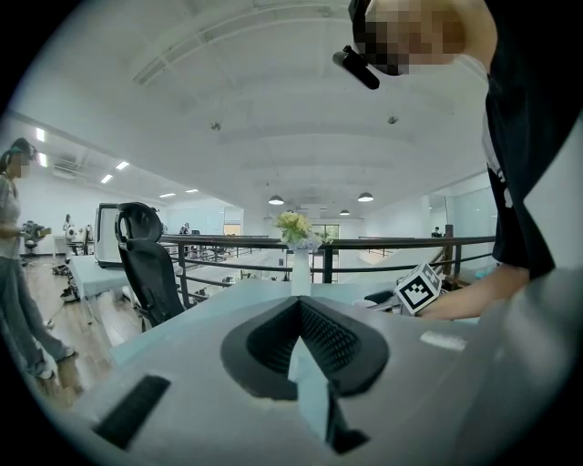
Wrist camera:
> what's the real distance the spot at pixel (382, 160) to the spot at pixel (252, 244)
[A] 29ft
[B] 15ft
B
> Hey, which is nearer the camera, the spot at pixel (393, 285) or the spot at pixel (227, 164)?
[A] the spot at pixel (227, 164)
[B] the spot at pixel (393, 285)
B
> Taking the spot at pixel (252, 244) as the reference, how far behind it is the spot at pixel (284, 130) in depth?
[A] 12ft
[B] 6ft
B
